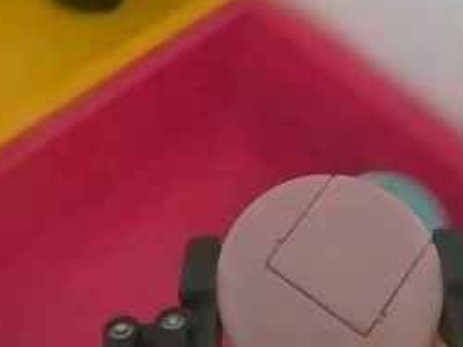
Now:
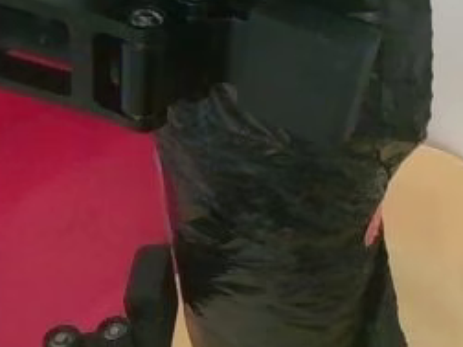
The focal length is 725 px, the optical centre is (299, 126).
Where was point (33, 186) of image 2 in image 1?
[142, 262]
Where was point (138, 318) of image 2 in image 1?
on the gripper
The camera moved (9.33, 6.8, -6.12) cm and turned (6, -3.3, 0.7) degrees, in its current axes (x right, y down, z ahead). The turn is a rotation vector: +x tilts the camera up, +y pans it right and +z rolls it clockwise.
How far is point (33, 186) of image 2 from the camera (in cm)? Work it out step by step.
Same point in image 1: (142, 262)
Lens distortion: small
With the camera's turn undone = (142, 262) rotated by (-6, 3.3, -0.7) degrees = (184, 342)
Shift in y = 342 - 186 = 156 px
Pixels from centre = 342 - 126 = 216 px
Depth = (focal length * move down - pixels from centre * move ahead) / shift = (725 * 6.8 - 216 * (-6.12)) / 156 = (4930 - (-1321.92)) / 156 = 6251.92 / 156 = 40.1 cm
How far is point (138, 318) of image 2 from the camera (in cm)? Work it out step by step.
Same point in image 1: it moves with the camera, so can't triangulate
Estimated depth ~ 13.8 cm
